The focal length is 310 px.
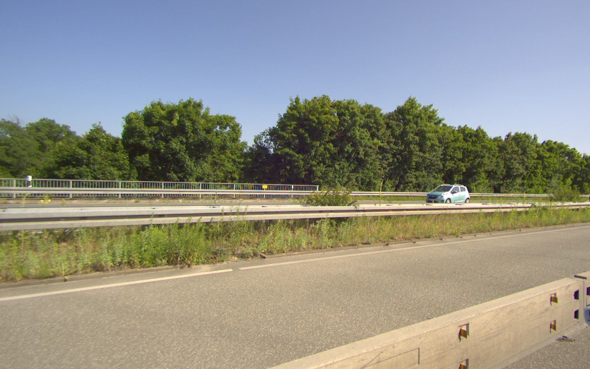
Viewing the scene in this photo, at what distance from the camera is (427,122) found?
117 feet

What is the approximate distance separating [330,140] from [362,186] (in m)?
6.70

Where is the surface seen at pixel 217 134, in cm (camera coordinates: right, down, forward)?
(-660, -408, 2647)

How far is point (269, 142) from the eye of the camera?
33363 mm

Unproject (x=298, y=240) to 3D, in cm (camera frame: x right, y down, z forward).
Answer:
(9, 129, 739)

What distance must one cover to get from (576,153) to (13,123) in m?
104

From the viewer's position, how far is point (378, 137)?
3278 cm

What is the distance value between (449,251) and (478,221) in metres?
4.60

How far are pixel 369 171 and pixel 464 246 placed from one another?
24.5 meters

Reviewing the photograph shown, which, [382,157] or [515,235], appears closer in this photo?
[515,235]

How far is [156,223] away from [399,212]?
7213mm

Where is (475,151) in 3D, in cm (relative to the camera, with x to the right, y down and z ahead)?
(2388, -414, 4077)

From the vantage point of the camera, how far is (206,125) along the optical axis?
23.6 meters

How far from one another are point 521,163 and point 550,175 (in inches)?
510

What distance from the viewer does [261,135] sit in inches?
1325

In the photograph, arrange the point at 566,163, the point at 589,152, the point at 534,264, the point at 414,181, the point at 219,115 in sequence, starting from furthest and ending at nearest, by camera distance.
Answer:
the point at 589,152, the point at 566,163, the point at 414,181, the point at 219,115, the point at 534,264

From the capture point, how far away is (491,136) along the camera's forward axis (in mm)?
50639

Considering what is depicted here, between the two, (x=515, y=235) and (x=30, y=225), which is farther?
(x=515, y=235)

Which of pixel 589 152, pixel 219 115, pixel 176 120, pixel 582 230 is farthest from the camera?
pixel 589 152

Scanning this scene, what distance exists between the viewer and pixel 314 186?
97.9 ft

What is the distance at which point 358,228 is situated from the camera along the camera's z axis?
866cm

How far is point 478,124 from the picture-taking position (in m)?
42.0

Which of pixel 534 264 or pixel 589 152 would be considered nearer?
pixel 534 264
